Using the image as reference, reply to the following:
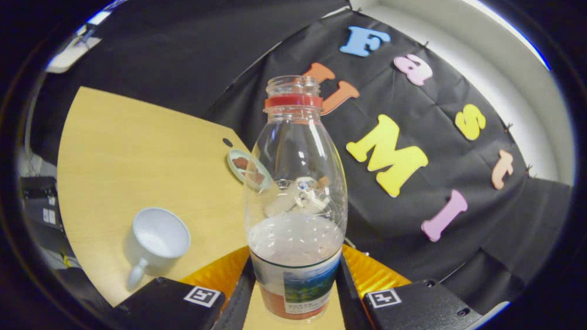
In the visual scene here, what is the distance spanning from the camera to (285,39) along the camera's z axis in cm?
98.0

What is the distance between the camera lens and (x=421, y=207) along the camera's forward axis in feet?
2.448

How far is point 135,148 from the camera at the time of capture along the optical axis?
1.333 ft

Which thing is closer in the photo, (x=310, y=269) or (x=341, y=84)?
(x=310, y=269)

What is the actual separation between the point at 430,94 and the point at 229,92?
1.187 meters

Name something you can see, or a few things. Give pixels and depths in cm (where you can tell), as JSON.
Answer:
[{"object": "wooden table", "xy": [138, 149], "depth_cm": 41.7}, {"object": "black cloth wall", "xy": [430, 178], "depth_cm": 76.1}, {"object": "round pale coaster", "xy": [241, 166], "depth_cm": 72.3}, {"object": "clear plastic bottle", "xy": [296, 201]}, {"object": "white cup", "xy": [158, 242]}]

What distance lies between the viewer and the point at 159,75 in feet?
2.286

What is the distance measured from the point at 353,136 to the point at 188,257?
2.792 feet

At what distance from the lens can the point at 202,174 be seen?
55.8 centimetres

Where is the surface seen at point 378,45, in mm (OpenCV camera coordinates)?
(536, -896, 901)

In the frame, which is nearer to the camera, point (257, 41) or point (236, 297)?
point (236, 297)

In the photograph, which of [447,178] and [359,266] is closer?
[359,266]

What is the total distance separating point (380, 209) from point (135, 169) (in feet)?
3.089

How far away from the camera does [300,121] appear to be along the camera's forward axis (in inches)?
3.82

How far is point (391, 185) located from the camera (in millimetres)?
805

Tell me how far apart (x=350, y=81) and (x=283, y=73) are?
0.384m

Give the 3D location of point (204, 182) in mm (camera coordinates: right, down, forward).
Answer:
(-268, 57, 530)

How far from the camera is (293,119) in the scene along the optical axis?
3.82 inches
